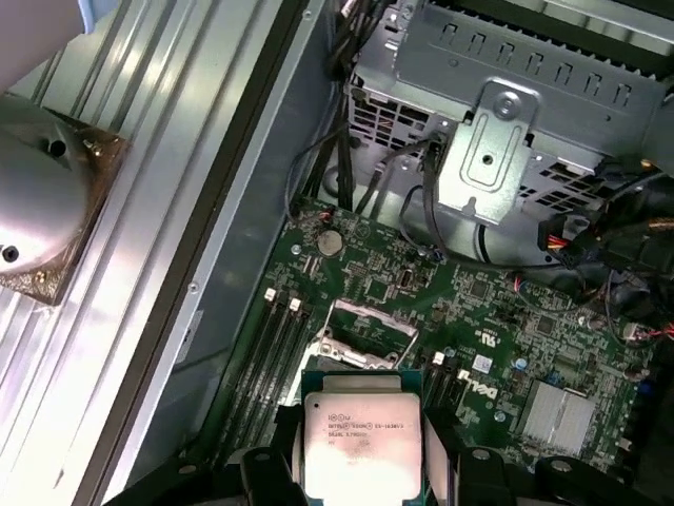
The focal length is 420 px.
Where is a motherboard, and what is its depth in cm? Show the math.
Pixel: (537, 382)
Edge pixels: (246, 320), (616, 452)
Apparent size = sqrt((616 - 246)^2 + (452 - 320)^2) = 393 px
True size ≈ 30.1 cm
Distance = focal length * true size / apparent size = 420 * 30.1 / 393 = 32.2 cm
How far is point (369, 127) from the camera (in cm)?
32.0
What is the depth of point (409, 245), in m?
0.33
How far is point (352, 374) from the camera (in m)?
0.15
